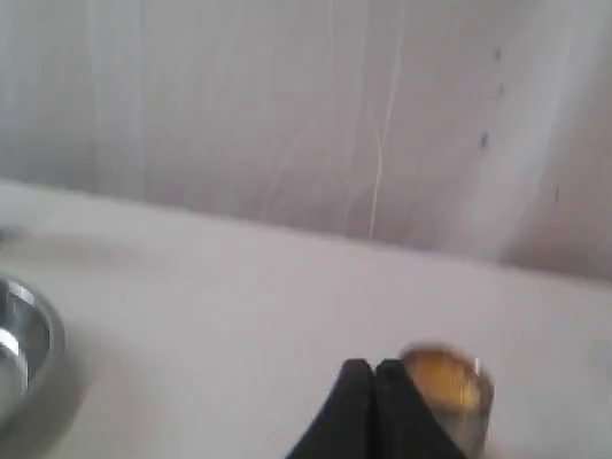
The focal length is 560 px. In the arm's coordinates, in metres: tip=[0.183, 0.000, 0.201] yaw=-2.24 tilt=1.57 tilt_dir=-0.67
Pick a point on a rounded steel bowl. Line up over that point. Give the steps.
Rounded steel bowl: at (31, 329)
Spot straight below the gripper: below the image
Offset right in the image ≈ -0.210 m
Offset up in the image ≈ 0.280 m
Image right, in the arm's axes = (cos(yaw), sin(yaw)) = (cos(-2.24), sin(-2.24)) = (-0.620, -0.784)
Image up, in the arm's axes = (-sin(yaw), cos(yaw)) = (0.784, -0.620)
Move = offset right * image right + offset up * image up = -0.210 * (-0.620, -0.784) + 0.280 * (0.784, -0.620) = (0.350, -0.009) m
New position = tip + move = (0.183, 0.000) + (0.350, -0.009) = (0.533, -0.009) m
Distance to move = sqrt(0.350^2 + (-0.009)^2) = 0.350 m
Lined up before the move (within 0.02 m)? 0.350 >= 0.02, so no
